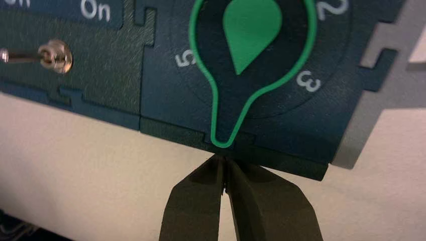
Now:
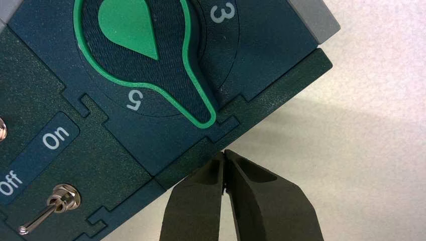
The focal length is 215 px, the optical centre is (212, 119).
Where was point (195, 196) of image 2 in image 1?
on the gripper
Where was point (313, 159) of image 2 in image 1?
out of view
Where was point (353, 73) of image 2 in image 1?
out of view
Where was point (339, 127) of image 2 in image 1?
out of view
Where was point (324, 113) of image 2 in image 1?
out of view
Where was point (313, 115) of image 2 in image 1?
out of view
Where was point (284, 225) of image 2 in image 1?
on the gripper
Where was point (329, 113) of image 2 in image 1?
out of view
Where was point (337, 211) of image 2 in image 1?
out of view
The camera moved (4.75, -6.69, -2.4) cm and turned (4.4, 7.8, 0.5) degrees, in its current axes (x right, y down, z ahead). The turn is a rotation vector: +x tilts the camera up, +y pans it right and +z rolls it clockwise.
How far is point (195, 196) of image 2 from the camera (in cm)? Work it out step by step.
Match in image 1: it moves with the camera, so can't triangulate
Estimated depth ≈ 7.7 cm
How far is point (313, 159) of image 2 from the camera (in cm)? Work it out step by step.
Match in image 1: out of view, so can't triangulate
Estimated depth ≈ 18.3 cm
